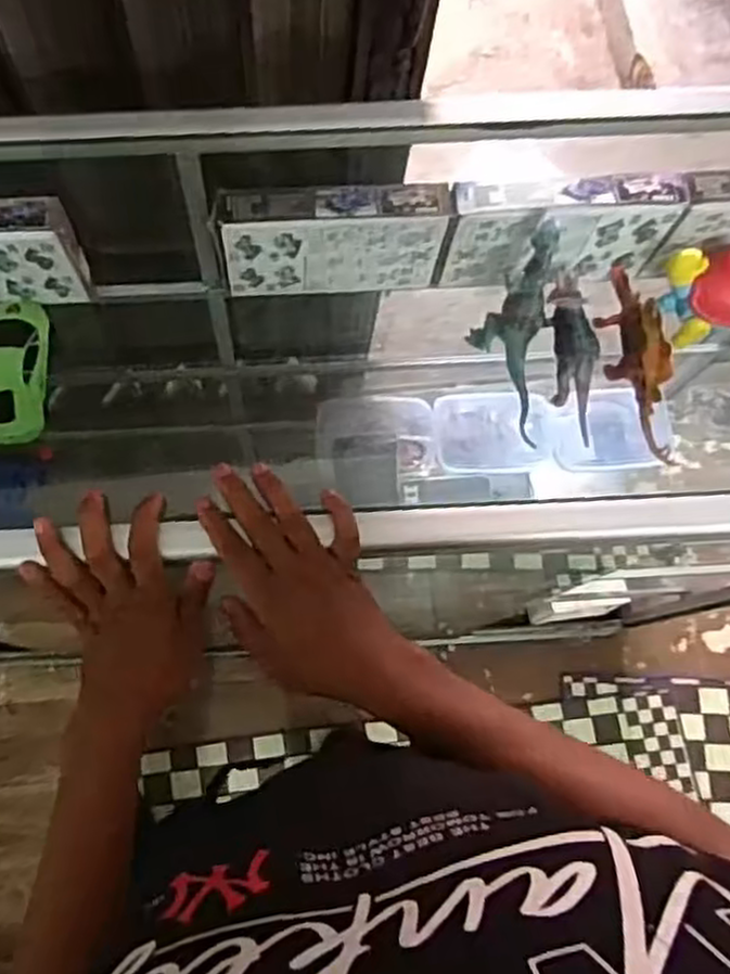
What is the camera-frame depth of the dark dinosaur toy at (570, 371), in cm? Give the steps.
Edges: (576, 278), (582, 442)
Actual span parallel to the image plane ~ 17.8 cm
Span in the image = sqrt((582 - 576)**2 + (442 - 278)**2) = 164 px
Focal length ~ 800 px
Distance from the camera = focal length * actual span / span in the image = 800 * 17.8 / 164 = 86.8 cm
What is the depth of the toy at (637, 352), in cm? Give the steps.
Edges: (621, 264), (657, 458)
Actual span parallel to the image plane ~ 21.3 cm
Span in the image = sqrt((657 - 621)**2 + (458 - 264)**2) = 197 px
Distance from the camera = focal length * actual span / span in the image = 800 * 21.3 / 197 = 86.5 cm
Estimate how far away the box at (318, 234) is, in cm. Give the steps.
Edges: (220, 242), (447, 233)
Actual span parallel to the image plane ~ 24.1 cm
Span in the image = sqrt((447 - 220)**2 + (242 - 233)**2) = 227 px
Distance from the camera = focal length * actual span / span in the image = 800 * 24.1 / 227 = 84.9 cm
